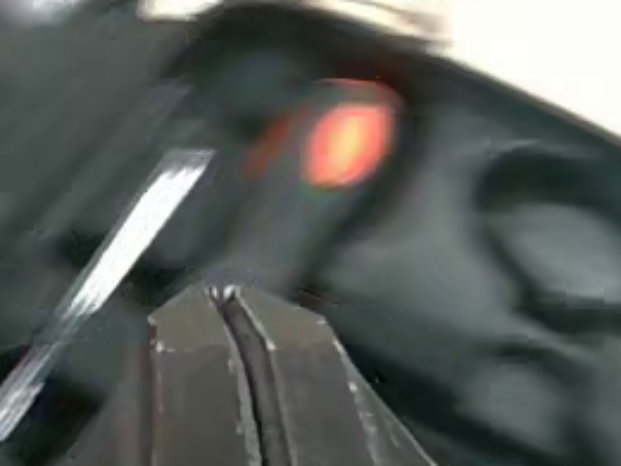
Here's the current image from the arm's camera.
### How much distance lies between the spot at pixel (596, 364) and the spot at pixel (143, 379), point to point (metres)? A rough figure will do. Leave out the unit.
0.14

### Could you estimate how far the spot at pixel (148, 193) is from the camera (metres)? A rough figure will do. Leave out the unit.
0.19

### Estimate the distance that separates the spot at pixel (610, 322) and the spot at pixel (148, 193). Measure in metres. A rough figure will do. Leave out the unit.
0.10

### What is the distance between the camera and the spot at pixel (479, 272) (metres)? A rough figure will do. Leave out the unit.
0.20

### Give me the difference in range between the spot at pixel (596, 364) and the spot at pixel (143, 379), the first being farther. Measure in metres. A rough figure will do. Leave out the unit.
0.12

